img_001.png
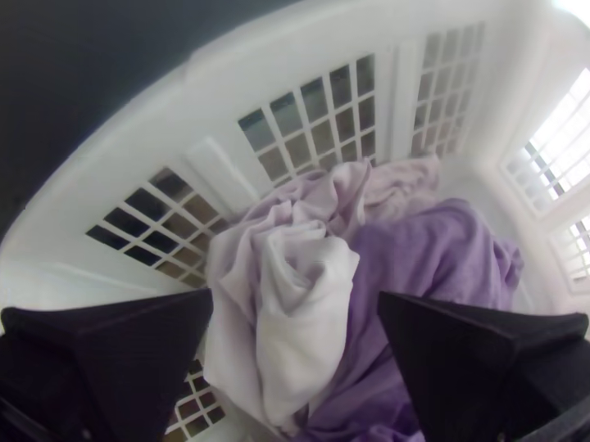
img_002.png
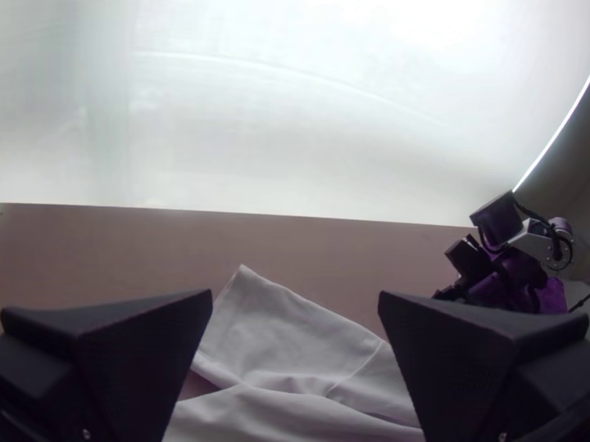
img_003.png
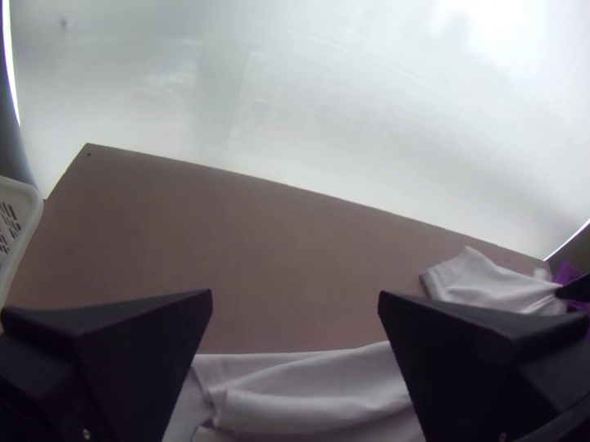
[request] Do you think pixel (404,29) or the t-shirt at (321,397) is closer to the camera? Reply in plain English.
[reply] Of pixel (404,29) and the t-shirt at (321,397), nearest the camera position is the t-shirt at (321,397).
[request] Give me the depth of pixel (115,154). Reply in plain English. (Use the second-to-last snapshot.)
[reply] The distance between the lens and pixel (115,154) is 452 mm.
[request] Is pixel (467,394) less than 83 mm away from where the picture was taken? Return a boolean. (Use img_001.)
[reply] True
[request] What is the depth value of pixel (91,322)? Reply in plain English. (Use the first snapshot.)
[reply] Pixel (91,322) lies at roughly 47 mm from the camera.
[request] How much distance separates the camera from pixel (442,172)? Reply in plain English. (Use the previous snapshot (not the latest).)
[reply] In camera coordinates, pixel (442,172) has a depth of 720 mm.
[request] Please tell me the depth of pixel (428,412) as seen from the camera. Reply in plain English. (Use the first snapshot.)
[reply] By my estimate, pixel (428,412) is 67 mm from the camera.
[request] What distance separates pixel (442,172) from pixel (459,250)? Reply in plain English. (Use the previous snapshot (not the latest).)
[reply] The direct distance between pixel (442,172) and pixel (459,250) works out to 497 mm.
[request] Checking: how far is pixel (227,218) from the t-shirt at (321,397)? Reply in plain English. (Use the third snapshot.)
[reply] As the crow flies, pixel (227,218) to the t-shirt at (321,397) is 252 mm.
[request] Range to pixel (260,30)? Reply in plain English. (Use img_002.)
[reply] Pixel (260,30) lies at roughly 382 mm from the camera.
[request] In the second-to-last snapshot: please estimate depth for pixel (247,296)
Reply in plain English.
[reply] From the lens, pixel (247,296) is about 370 mm away.
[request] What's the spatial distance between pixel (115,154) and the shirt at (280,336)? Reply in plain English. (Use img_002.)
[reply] Pixel (115,154) and the shirt at (280,336) sit about 440 mm from each other.
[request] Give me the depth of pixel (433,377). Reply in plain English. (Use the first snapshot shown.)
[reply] Relative to the camera, pixel (433,377) sits at a depth of 67 mm.
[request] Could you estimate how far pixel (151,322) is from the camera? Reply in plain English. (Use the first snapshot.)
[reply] The estimated depth of pixel (151,322) from the camera is 64 mm.
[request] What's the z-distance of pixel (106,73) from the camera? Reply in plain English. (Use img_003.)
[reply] Pixel (106,73) lies at roughly 383 mm from the camera.
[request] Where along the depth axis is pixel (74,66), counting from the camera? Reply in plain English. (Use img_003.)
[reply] Pixel (74,66) appears at a camera distance of 357 mm.
